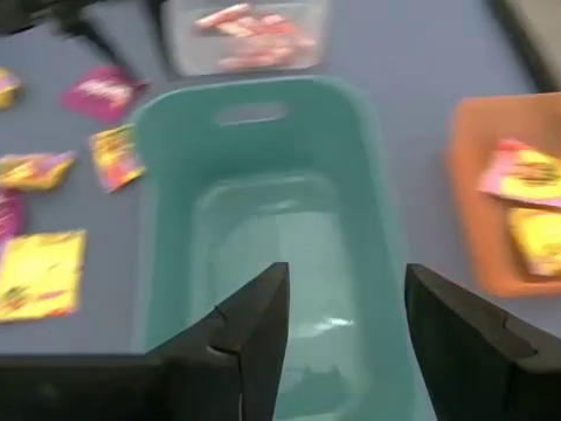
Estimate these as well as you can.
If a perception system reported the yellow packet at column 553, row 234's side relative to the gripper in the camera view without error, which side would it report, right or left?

Right.

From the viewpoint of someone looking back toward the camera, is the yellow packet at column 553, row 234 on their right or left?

Left.

